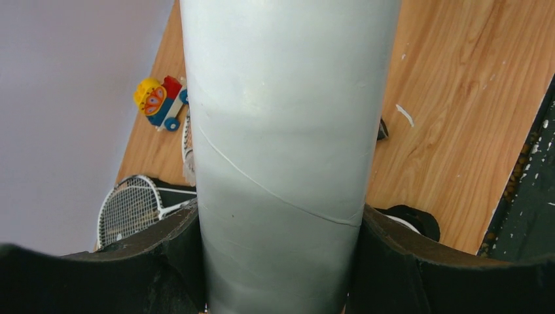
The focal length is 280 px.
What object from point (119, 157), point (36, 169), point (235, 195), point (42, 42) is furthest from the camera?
point (119, 157)

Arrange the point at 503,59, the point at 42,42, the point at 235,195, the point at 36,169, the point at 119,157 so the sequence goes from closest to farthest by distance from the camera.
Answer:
the point at 235,195
the point at 503,59
the point at 42,42
the point at 36,169
the point at 119,157

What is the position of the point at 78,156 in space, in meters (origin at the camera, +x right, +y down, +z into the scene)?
(-0.457, -0.008, 0.626)

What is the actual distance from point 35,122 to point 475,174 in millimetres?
737

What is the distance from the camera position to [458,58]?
29.7cm

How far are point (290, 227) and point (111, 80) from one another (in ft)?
2.300

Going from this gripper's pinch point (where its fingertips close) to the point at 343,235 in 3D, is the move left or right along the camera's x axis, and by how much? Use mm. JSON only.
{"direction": "right", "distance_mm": 20}

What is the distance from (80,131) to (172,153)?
0.234 m

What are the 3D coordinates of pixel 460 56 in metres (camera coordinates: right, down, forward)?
(0.188, -0.109, 0.296)

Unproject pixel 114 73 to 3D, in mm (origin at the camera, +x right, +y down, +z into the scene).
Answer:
(-379, -194, 630)

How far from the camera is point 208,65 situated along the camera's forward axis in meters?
0.068

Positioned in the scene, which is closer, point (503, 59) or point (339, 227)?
point (339, 227)

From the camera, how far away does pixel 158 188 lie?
1.776ft

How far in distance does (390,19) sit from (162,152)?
59.0 centimetres

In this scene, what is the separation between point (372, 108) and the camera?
73 millimetres

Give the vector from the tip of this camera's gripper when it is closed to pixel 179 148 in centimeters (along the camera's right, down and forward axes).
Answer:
(-20.1, -4.0, 40.6)

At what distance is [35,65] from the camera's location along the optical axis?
20.78 inches

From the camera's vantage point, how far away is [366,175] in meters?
0.084

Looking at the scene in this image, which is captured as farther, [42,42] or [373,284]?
[42,42]

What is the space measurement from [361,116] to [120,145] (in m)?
0.744

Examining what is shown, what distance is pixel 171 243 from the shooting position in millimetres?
81

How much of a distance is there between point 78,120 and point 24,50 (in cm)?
15.2

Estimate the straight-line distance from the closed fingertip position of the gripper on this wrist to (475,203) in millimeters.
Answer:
223

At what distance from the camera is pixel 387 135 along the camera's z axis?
32.5 cm

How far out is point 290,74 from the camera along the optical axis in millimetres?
63

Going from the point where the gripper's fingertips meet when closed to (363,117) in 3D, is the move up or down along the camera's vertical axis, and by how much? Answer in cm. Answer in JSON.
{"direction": "up", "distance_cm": 2.8}
